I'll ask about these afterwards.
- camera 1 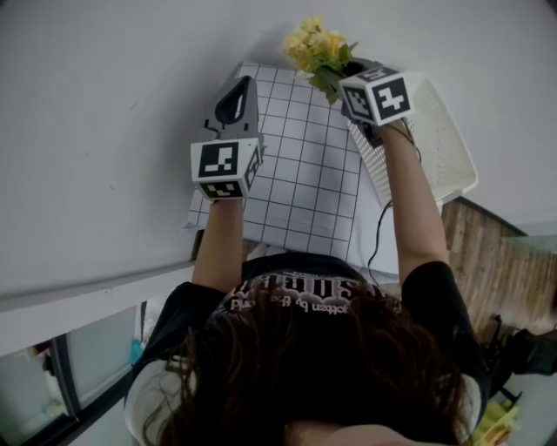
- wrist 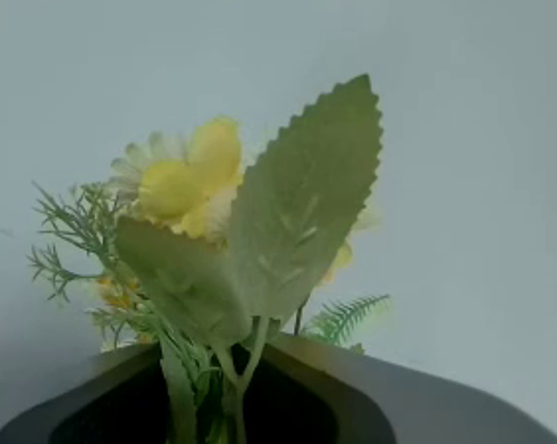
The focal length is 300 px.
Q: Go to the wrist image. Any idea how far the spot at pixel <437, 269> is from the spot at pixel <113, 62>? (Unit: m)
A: 0.591 metres.
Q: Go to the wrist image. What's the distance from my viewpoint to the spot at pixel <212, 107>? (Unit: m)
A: 0.581 metres.
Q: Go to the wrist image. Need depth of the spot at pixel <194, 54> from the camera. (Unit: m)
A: 0.549 metres.
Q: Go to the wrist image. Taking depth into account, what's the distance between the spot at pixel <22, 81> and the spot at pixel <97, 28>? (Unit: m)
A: 0.169 metres.
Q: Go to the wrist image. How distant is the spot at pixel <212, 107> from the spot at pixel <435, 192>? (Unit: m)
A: 0.455 metres.
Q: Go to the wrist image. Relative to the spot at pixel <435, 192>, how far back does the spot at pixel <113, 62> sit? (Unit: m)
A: 0.137 metres.
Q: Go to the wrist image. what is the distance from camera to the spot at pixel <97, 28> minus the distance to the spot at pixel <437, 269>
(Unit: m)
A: 0.090 metres.
